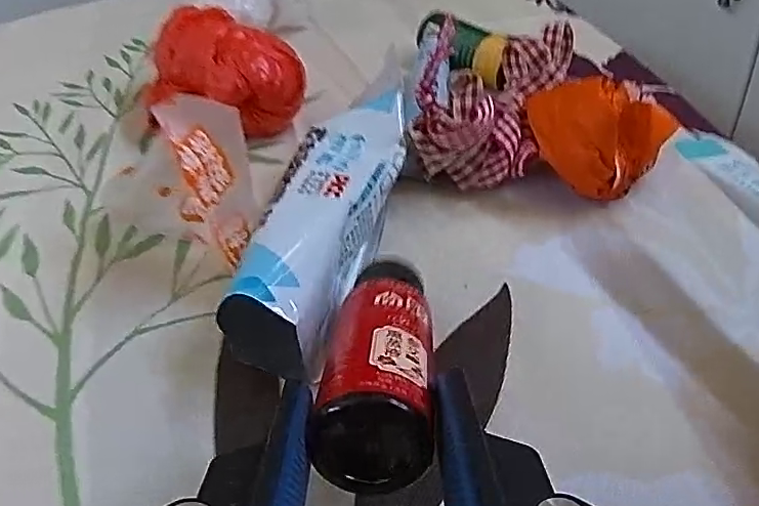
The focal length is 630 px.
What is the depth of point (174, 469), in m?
0.138
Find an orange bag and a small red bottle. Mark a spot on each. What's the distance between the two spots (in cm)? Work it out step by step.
Orange bag: pixel (212, 54), depth ≈ 22.2 cm
Small red bottle: pixel (372, 411), depth ≈ 10.6 cm
Gap in the image plane ≈ 11.5 cm
Depth gap = 22.2 - 10.6 = 11.6 cm
Total distance = sqrt(gap in the image plane^2 + depth gap^2) = sqrt(11.5^2 + 11.6^2) = 16.3 cm
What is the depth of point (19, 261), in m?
0.193
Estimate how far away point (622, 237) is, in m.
0.197
